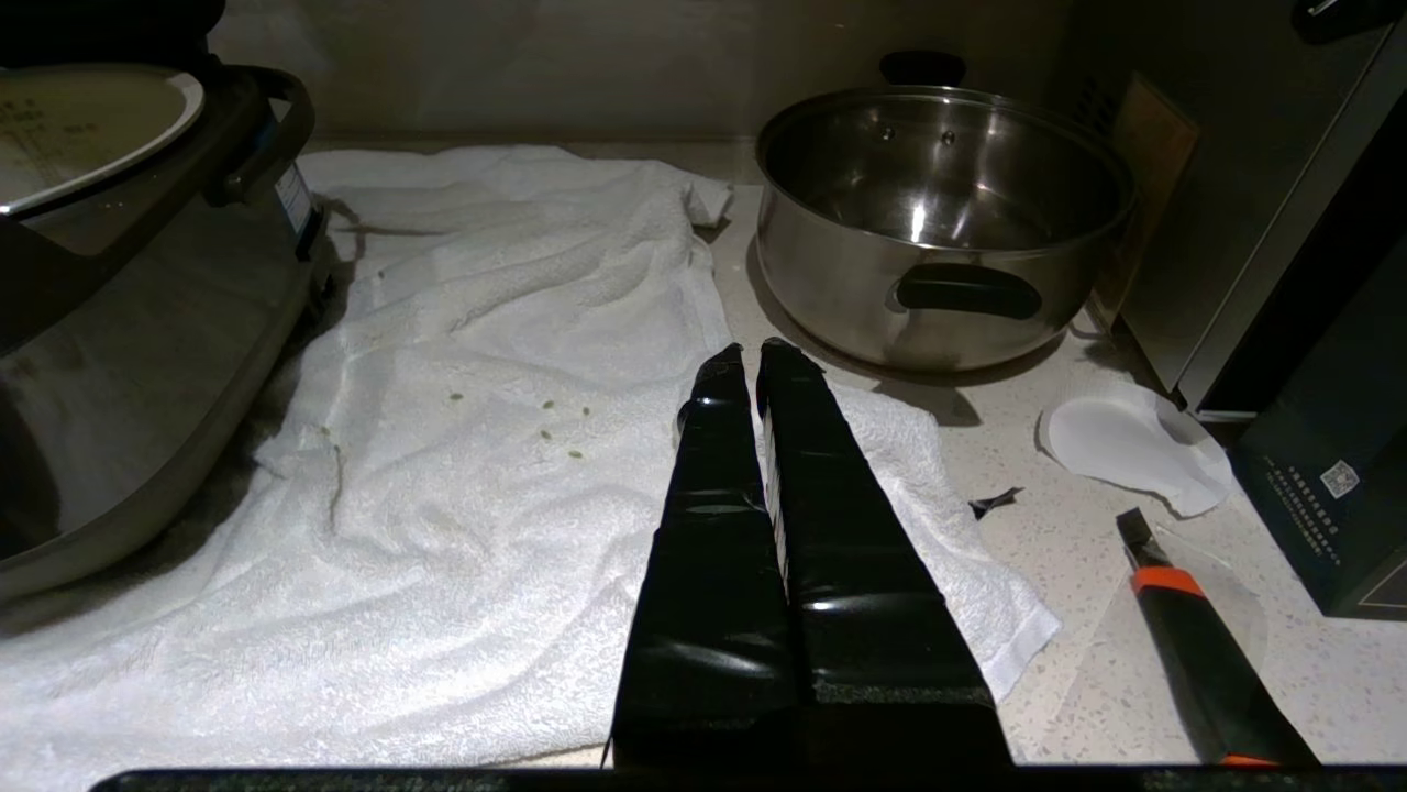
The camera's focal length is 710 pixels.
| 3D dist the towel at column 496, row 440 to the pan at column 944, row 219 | 39.9cm |
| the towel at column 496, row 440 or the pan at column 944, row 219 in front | The towel |
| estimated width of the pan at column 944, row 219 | 22.5cm |
